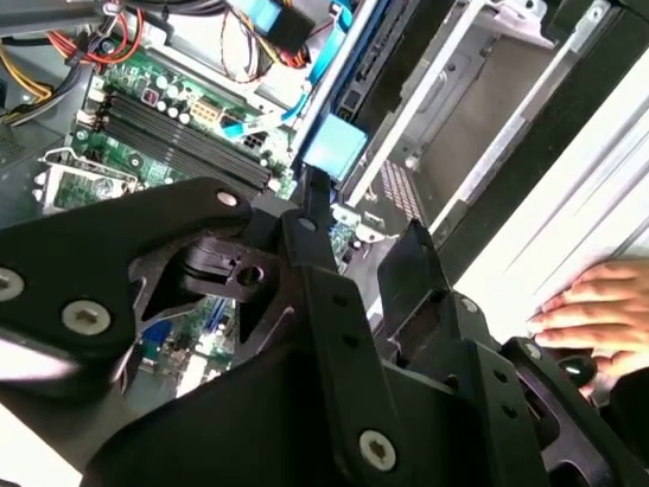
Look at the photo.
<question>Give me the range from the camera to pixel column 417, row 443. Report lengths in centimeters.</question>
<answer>roughly 7.6 centimeters</answer>
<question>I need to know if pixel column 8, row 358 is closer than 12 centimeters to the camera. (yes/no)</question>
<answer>yes</answer>
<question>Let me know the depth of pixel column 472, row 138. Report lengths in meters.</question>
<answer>roughly 0.298 meters</answer>
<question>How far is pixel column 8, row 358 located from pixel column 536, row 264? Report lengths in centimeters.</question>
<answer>roughly 44.2 centimeters</answer>
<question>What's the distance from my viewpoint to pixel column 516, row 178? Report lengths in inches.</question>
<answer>roughly 8.3 inches</answer>
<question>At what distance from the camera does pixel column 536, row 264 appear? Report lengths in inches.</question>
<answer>roughly 17.0 inches</answer>
